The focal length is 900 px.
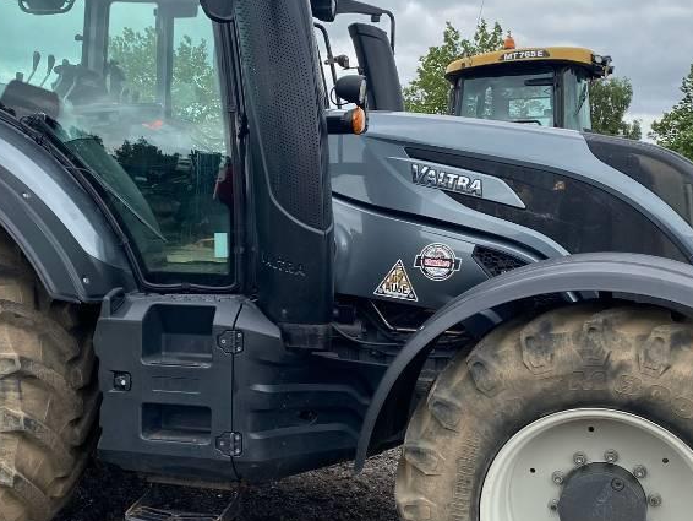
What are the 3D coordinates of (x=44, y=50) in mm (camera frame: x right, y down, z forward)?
(-1097, -761, 3250)

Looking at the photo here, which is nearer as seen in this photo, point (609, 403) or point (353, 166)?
point (609, 403)

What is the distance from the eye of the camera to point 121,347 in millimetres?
2982

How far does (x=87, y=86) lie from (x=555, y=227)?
172 centimetres

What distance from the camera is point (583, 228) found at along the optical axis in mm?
3147

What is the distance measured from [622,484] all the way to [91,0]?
2385 mm

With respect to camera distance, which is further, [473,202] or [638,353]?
[473,202]

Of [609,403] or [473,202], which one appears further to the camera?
[473,202]

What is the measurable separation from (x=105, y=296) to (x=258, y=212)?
1.94 feet

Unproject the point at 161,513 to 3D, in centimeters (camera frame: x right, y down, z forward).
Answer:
(-64, 88, 309)

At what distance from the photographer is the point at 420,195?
10.5ft

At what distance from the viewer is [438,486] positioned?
8.61ft

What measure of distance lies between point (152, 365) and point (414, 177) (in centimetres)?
113

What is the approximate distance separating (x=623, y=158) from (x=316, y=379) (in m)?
1.32

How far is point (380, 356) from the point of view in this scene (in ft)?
10.4

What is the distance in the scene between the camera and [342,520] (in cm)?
379

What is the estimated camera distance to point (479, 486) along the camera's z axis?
2611 mm

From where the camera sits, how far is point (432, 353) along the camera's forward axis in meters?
3.24

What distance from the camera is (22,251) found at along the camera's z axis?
119 inches

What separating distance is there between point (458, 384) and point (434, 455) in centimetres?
22

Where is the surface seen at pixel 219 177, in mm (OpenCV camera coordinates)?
(-434, -284, 3075)
